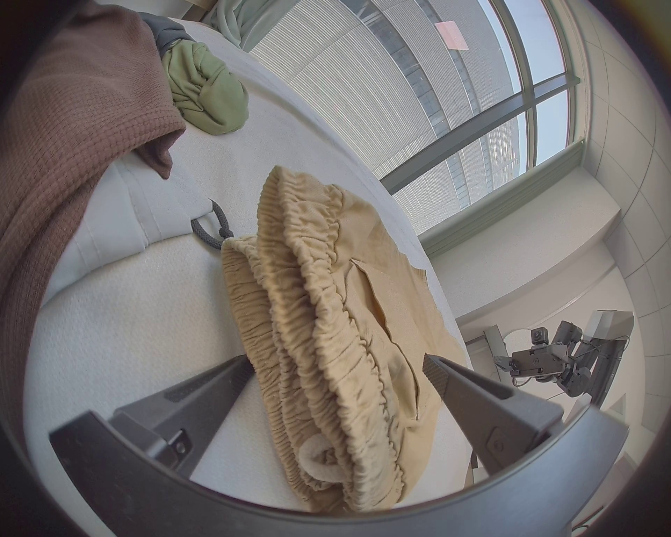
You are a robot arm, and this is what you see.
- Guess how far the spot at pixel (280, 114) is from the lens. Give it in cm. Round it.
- roughly 25 cm
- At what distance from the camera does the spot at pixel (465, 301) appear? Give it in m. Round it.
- roughly 1.65 m
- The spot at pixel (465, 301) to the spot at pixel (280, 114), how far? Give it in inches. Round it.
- roughly 84 in
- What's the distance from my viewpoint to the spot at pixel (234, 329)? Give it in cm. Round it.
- roughly 7 cm
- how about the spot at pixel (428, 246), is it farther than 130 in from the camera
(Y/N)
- N
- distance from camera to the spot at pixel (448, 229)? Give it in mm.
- roughly 1626 mm
